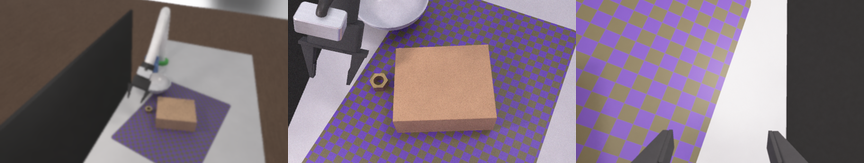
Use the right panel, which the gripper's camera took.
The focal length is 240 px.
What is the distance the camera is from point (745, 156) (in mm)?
236

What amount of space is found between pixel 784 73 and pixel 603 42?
7.30 inches

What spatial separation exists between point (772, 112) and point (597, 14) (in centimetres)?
19.8

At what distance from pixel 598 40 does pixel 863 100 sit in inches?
17.49

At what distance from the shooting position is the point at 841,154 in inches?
18.88

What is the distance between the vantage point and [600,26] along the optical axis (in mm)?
231

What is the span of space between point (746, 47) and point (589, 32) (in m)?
0.15

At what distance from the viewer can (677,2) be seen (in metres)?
0.26

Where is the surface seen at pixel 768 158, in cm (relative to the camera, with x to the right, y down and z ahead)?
(4.8, 7.7, 24.1)

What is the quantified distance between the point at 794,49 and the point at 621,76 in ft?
1.96

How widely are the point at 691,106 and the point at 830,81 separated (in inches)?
16.41

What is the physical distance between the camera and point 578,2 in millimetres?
232

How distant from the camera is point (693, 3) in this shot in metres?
0.26

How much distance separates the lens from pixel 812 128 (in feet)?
1.92

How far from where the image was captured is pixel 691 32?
252 mm

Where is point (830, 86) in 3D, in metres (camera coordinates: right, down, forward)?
(0.249, 0.012, 0.542)

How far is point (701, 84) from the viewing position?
0.794 ft

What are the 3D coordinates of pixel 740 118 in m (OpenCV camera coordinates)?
(0.020, 0.037, 0.244)
